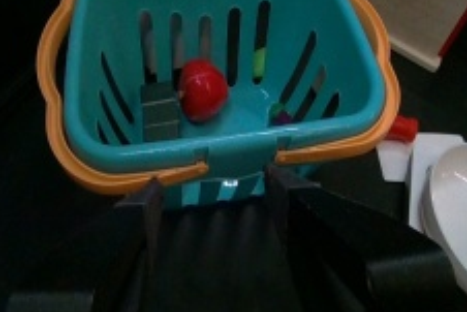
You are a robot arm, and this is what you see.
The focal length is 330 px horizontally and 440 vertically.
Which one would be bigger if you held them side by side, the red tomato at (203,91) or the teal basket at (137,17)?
teal basket
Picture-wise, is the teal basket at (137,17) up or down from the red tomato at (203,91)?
up
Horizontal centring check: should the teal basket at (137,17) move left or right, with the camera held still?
right
